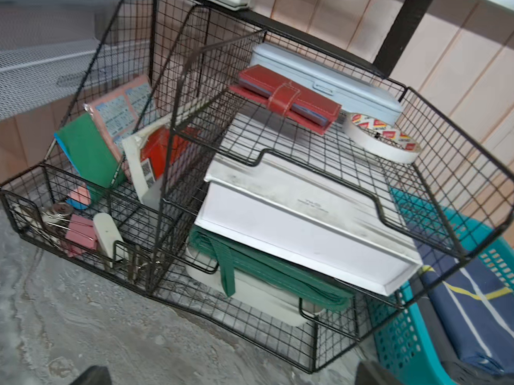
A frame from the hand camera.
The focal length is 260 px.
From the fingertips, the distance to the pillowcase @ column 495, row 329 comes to 14.6 inches.
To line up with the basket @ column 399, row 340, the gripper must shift right.
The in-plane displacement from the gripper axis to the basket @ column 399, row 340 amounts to 7.5 inches to the right and 6.3 inches down.
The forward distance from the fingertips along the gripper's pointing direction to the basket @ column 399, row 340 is 5.8 inches.
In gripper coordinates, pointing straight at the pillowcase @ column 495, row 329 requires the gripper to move down.
